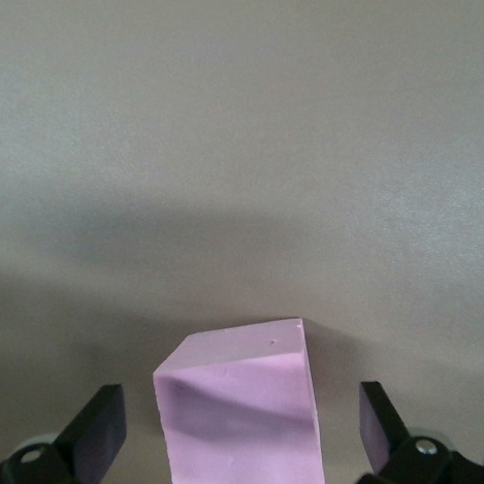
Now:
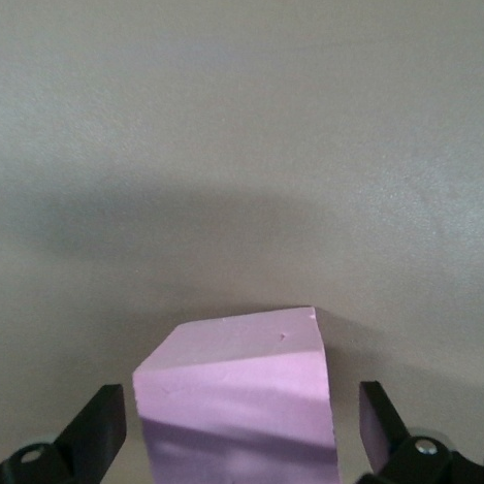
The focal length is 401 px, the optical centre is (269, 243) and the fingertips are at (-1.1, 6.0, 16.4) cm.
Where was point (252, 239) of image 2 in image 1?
[249, 261]
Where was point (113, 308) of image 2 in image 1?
[129, 319]
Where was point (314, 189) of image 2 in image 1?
[300, 218]
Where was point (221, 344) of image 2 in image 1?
[223, 349]
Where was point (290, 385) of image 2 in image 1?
[277, 380]
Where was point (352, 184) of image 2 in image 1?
[331, 214]
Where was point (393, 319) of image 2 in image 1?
[369, 327]
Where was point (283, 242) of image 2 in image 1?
[275, 263]
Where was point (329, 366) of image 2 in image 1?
[312, 366]
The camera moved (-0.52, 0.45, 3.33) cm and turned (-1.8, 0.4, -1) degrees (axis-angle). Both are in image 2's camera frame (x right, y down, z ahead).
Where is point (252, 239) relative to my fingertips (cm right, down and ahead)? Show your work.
Match in image 1: (249, 261)
Lens distortion: small
Corrected for the turn = (249, 261) rotated by (1.8, -0.4, 1) degrees = (246, 248)
Shift in y = 248 - 239 = 9 px, too small to triangulate
Estimated depth ~ 18.0 cm
Right of the camera = (x - centre x) * depth / focal length = (252 - 269) * 18.0 / 401 = -0.8 cm
Down from the camera = (y - centre y) * depth / focal length = (239 - 243) * 18.0 / 401 = -0.2 cm
From the fingertips = (right, down, depth) - fingertips = (-0.8, -0.2, 18.0) - (-1.1, 6.0, 16.4) = (0.3, -6.2, 1.6) cm
If I closed now, would that point be between the fingertips? no
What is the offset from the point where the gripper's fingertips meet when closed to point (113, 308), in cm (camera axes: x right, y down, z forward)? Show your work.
Match in image 1: (129, 319)
Lens distortion: small, but there's too little parallax to triangulate reliably
Estimated depth ~ 18.7 cm
Right of the camera = (x - centre x) * depth / focal length = (113 - 269) * 18.7 / 401 = -7.3 cm
Down from the camera = (y - centre y) * depth / focal length = (308 - 243) * 18.7 / 401 = 3.0 cm
From the fingertips = (right, down, depth) - fingertips = (-7.3, 3.0, 18.7) - (-1.1, 6.0, 16.4) = (-6.2, -3.0, 2.3) cm
If I closed now, would that point be between the fingertips? no
